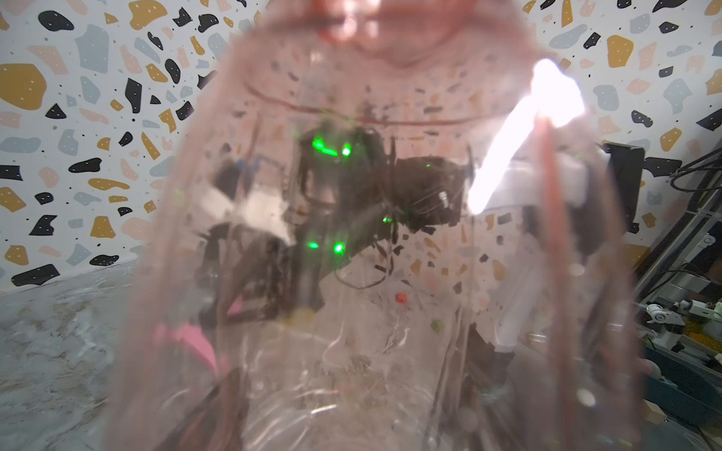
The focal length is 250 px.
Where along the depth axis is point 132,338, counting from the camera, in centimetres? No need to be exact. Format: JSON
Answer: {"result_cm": 39}
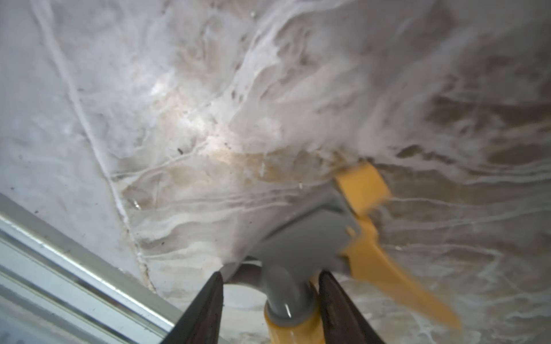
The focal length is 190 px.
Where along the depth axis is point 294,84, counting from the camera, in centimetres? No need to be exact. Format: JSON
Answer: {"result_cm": 7}
